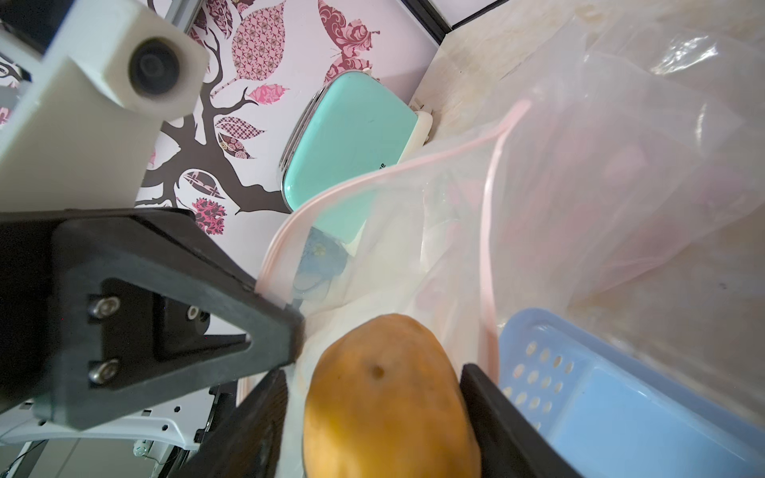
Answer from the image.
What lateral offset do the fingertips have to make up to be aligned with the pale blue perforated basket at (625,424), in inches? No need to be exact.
Right 6 in

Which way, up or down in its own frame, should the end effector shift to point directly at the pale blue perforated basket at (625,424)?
Down

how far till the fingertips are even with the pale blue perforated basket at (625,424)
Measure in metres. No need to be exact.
0.03 m

